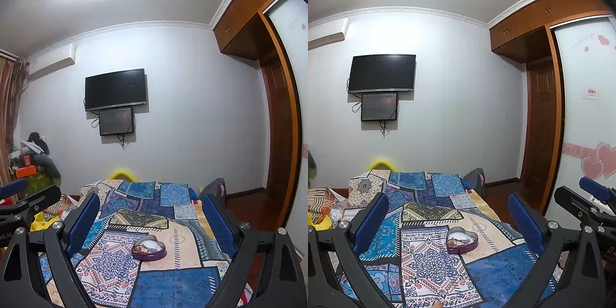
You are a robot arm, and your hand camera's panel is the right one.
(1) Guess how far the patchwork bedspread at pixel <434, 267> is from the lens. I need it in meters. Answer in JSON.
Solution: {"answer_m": 0.295}
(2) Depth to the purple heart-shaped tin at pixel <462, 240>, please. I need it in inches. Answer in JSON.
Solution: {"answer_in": 15.5}
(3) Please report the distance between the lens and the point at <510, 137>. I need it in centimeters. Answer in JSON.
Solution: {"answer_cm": 215.6}
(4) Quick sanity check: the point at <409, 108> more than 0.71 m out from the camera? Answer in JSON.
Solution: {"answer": true}
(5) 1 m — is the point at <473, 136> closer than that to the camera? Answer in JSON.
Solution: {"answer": false}
